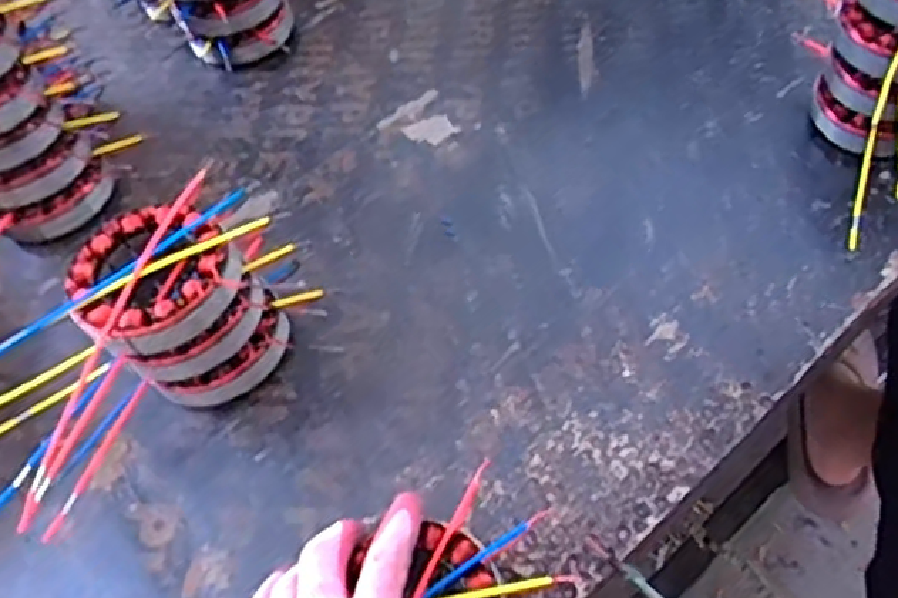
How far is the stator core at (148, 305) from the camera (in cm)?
45.3
